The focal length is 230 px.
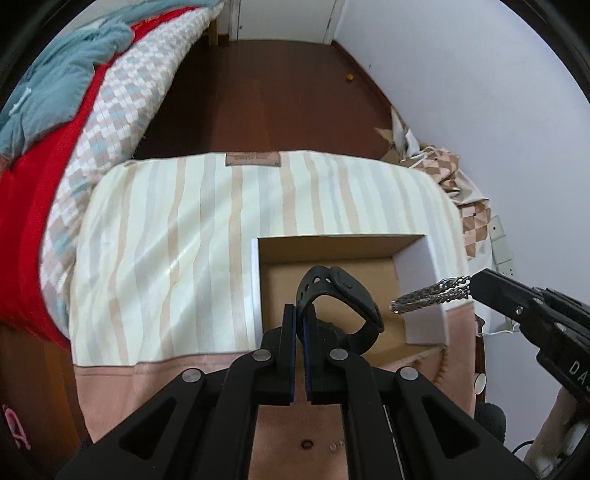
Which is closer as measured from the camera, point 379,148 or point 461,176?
point 461,176

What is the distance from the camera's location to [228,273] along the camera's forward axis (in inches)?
8.98

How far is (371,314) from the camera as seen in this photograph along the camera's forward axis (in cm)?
11.4

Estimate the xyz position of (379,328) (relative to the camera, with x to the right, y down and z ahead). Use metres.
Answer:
(0.049, 0.046, 0.122)

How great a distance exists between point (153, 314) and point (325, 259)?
7.84 inches

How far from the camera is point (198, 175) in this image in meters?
0.262

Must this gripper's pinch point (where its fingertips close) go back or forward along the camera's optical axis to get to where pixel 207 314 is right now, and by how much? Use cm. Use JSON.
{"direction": "forward", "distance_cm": 8.0}

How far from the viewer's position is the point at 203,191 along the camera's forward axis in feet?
0.831

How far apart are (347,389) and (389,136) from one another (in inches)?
35.60

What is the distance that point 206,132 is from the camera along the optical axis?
2.819 ft

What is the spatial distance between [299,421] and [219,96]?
1.336 metres

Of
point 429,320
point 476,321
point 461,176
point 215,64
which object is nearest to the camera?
point 429,320

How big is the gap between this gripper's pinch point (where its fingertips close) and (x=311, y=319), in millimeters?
26

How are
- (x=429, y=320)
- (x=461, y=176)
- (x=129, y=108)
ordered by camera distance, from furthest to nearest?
(x=461, y=176)
(x=129, y=108)
(x=429, y=320)

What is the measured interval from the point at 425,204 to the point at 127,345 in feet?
1.473

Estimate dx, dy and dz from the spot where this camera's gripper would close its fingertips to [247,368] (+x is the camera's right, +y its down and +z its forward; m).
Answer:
(-0.017, 0.006, -0.061)

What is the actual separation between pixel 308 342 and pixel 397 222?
0.259 m

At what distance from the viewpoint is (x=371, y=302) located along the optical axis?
0.113 m

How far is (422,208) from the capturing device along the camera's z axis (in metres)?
0.310

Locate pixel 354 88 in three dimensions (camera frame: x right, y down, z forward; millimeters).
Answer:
(386, -1079, 1187)

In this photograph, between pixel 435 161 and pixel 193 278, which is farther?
pixel 435 161

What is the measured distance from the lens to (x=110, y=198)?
8.91 inches

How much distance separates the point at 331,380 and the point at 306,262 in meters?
0.185

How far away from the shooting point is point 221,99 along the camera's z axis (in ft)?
3.115

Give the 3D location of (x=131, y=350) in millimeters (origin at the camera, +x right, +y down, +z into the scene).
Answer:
(-180, 110, 181)

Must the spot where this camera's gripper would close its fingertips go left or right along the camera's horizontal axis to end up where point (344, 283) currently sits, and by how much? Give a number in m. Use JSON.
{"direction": "right", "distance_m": 0.024}

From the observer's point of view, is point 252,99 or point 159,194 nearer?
point 159,194
